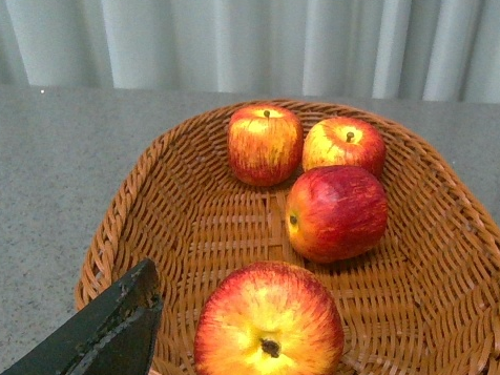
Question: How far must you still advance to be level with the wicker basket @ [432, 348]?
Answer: approximately 7.9 cm

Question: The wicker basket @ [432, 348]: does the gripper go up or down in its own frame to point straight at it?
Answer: down

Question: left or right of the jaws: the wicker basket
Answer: right

